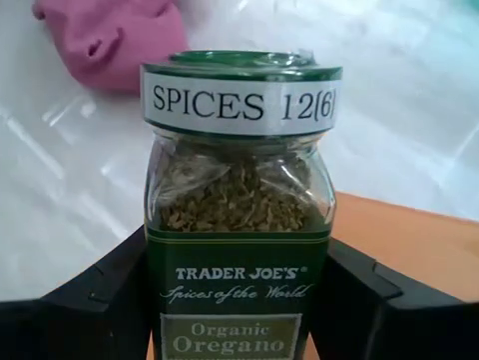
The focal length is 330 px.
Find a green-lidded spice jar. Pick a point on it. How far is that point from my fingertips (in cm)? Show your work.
Where the fingertips would meet: at (227, 236), depth ≈ 10.9 cm
Green-lidded spice jar: at (241, 105), depth ≈ 5.9 cm
Ahead = object depth − fingertip depth = 5.9 − 10.9 = -5.0 cm
Right of the fingertips ≈ -0.2 cm
Down from the fingertips ≈ -3.2 cm
Total distance = √(ahead² + right² + down²) = √((-5.0)² + (-0.2)² + (-3.2)²) = 5.9 cm
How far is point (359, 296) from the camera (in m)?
0.065
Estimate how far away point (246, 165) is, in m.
0.066
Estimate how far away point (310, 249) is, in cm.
6.9
